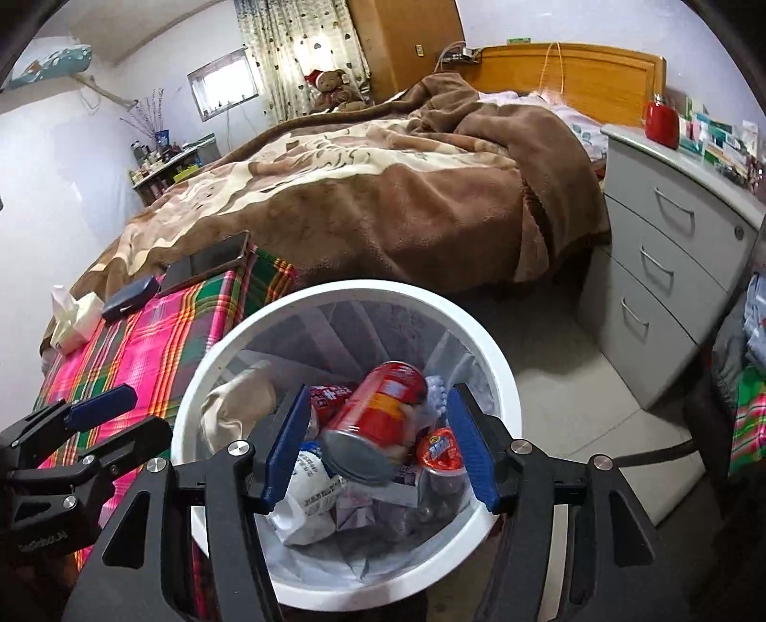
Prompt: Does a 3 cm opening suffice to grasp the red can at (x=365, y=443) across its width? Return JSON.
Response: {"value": false}

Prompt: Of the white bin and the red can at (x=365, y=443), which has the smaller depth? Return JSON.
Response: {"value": "red can"}

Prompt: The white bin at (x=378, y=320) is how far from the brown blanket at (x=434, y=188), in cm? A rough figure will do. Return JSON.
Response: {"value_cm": 39}

